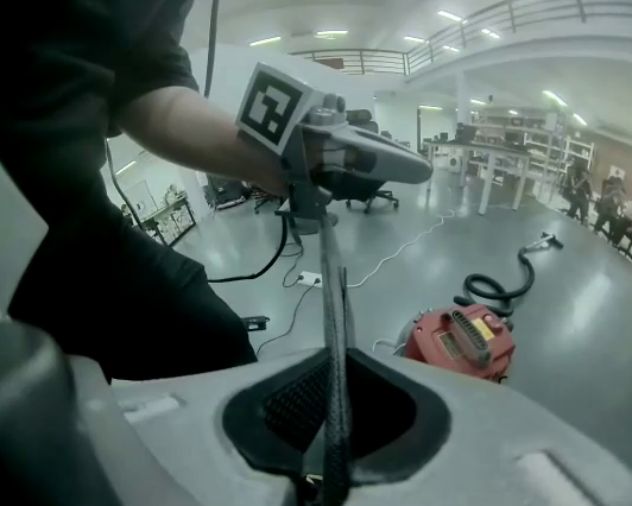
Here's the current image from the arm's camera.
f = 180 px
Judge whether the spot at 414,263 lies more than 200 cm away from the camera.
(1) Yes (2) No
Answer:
(2) No
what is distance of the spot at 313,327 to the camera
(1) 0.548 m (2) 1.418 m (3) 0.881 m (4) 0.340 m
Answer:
(3) 0.881 m
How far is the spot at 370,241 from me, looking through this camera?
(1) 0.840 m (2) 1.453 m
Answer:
(2) 1.453 m
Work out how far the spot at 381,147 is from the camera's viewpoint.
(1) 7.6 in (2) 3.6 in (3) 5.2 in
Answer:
(3) 5.2 in
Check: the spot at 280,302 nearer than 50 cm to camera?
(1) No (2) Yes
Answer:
(1) No
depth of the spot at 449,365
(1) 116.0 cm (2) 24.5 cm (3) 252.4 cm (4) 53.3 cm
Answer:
(2) 24.5 cm
